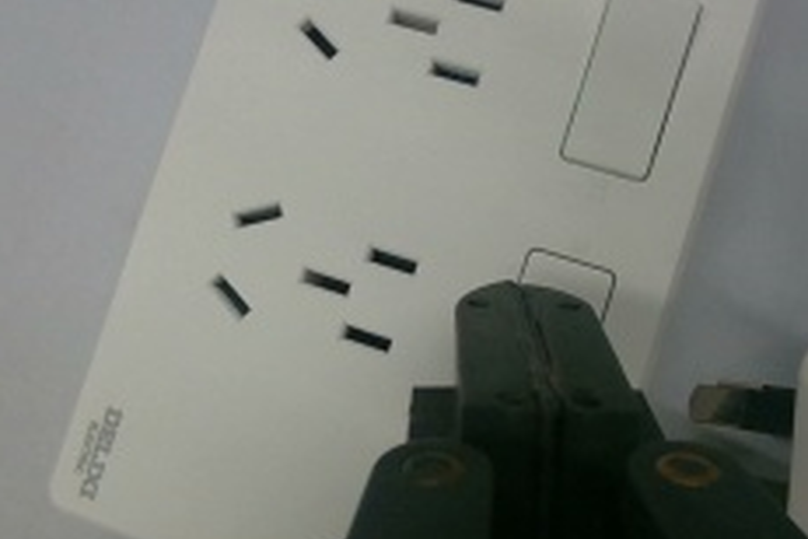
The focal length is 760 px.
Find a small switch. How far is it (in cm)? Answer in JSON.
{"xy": [648, 22], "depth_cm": 11.6}
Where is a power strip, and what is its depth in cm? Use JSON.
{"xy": [470, 68], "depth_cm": 12.0}
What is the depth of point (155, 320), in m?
0.122
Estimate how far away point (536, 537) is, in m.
0.077
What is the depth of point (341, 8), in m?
0.123
